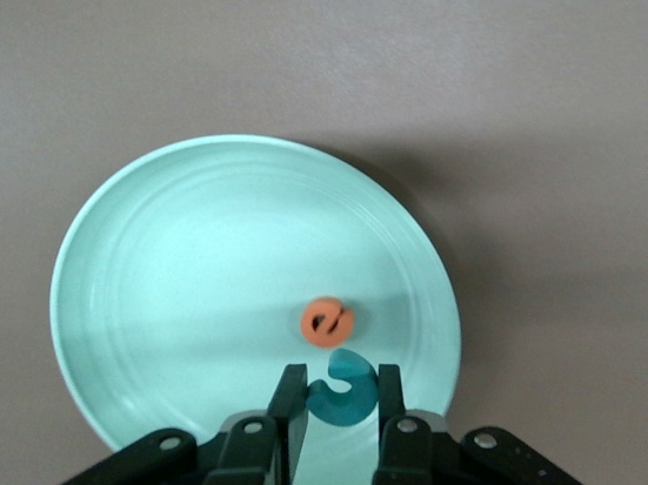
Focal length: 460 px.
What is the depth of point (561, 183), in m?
0.21
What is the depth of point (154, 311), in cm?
23.4
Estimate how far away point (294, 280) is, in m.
0.23
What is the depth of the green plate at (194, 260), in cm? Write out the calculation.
True size: about 18.5 cm
Edges: (51, 308), (440, 260)
Apparent size = sqrt((440 - 51)^2 + (308 - 260)^2) = 392 px
Distance from the camera = focal length * true size / apparent size = 460 * 18.5 / 392 = 21.7 cm
